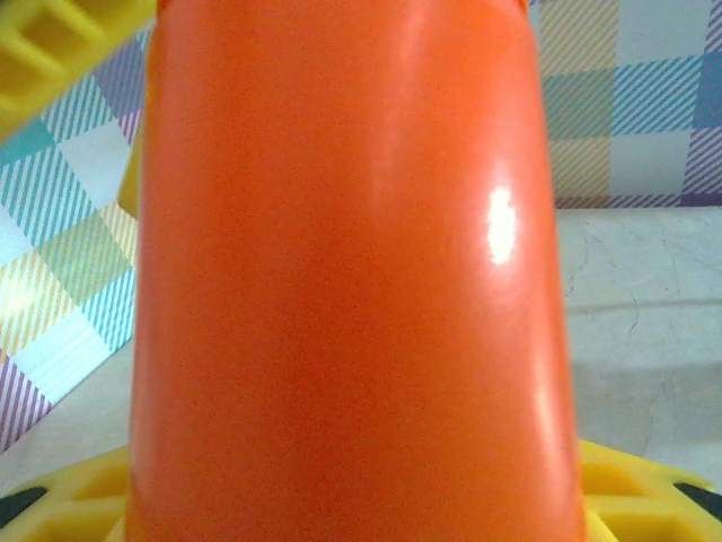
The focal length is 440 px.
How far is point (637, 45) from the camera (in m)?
0.525
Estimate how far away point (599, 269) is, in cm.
48.6
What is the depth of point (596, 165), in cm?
61.9
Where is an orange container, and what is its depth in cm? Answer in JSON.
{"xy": [352, 367], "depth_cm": 4.7}
